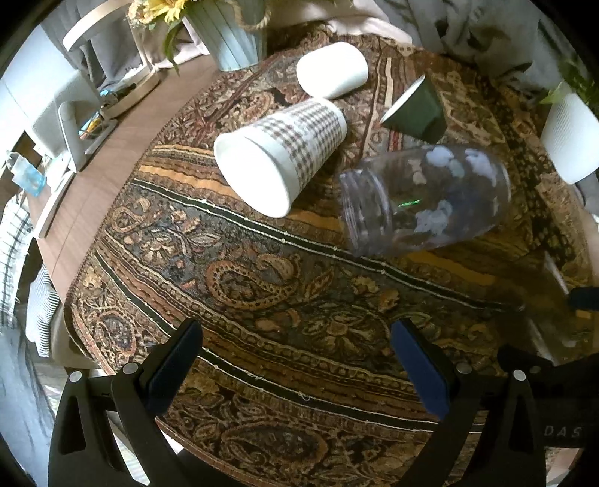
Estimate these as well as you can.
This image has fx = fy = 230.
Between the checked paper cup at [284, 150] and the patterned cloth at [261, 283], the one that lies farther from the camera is the patterned cloth.
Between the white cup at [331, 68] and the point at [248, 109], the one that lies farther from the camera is the point at [248, 109].
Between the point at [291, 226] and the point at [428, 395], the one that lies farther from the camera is the point at [291, 226].
